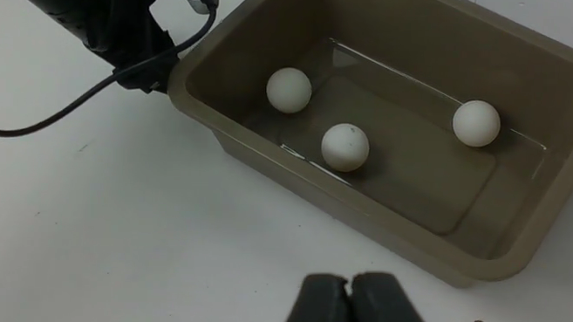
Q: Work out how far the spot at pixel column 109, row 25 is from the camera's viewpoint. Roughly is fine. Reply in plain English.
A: I'd estimate 59 cm.
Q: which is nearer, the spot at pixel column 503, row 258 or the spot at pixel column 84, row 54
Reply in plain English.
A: The nearer one is the spot at pixel column 503, row 258.
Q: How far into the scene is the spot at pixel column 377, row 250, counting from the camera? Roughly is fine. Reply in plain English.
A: Around 64 cm.
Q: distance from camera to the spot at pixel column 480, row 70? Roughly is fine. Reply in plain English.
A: Estimated at 68 cm.
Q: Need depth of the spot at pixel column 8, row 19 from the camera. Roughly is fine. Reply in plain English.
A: Around 80 cm.
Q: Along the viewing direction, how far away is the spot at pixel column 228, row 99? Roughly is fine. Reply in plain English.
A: 70 cm from the camera.
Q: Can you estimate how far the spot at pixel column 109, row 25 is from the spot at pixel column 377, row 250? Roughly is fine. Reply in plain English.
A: roughly 27 cm
